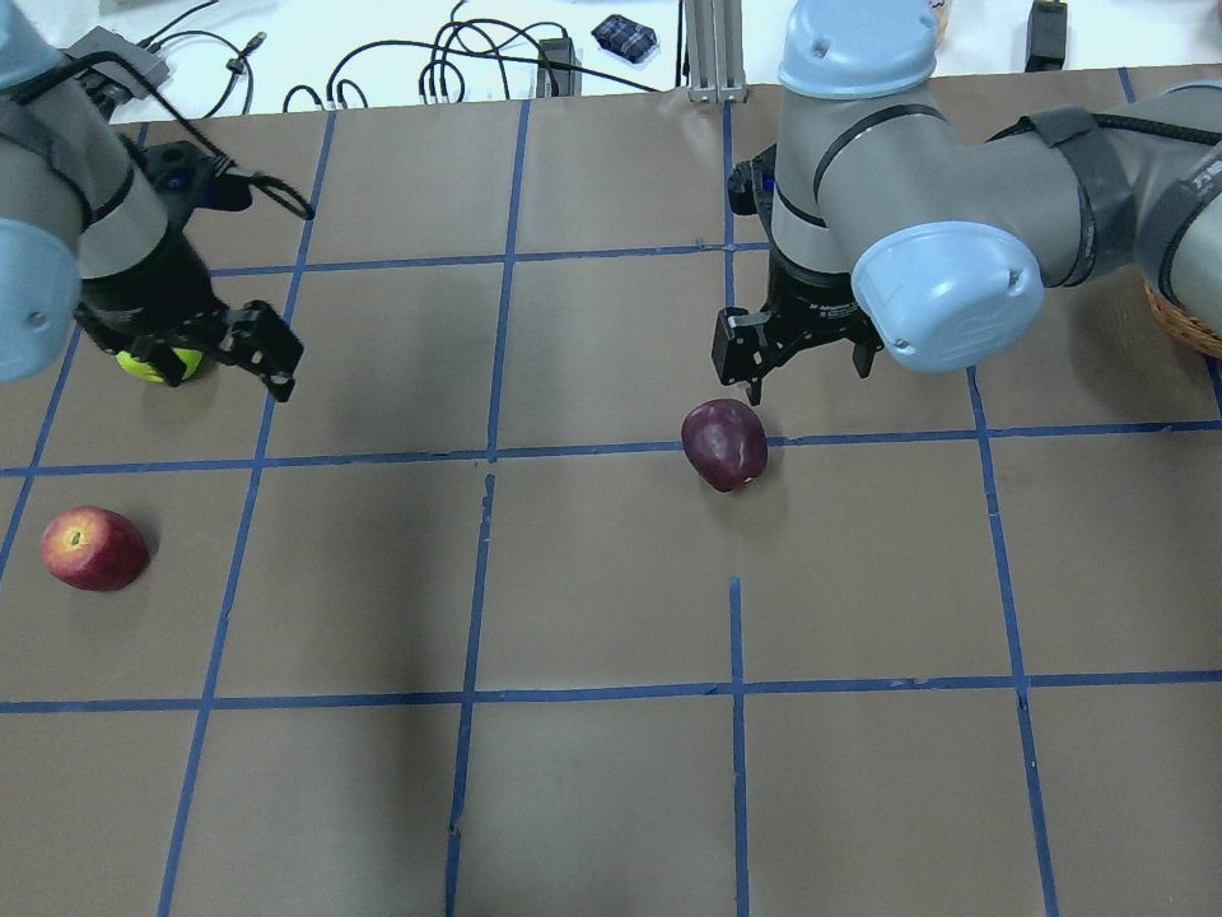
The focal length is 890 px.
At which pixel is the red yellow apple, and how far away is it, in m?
(88, 548), 0.806 m
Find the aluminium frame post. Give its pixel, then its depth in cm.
(713, 28), 97.7 cm
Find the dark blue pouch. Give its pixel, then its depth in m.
(626, 40), 1.209 m
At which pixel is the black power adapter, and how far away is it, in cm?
(559, 70), 117.2 cm
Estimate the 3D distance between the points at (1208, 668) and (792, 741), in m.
0.367
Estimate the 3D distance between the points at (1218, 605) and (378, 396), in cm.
84.0
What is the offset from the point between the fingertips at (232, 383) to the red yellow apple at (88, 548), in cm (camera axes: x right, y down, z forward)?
-18.2, 14.1, 9.6
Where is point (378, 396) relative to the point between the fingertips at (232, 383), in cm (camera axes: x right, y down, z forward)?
3.2, -0.5, 22.6
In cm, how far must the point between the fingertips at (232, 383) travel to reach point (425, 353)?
25.6
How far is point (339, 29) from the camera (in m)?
1.284
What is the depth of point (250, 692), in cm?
80.7
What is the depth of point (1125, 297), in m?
0.929
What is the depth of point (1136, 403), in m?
0.877
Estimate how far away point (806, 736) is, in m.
0.767
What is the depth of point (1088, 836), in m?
0.720
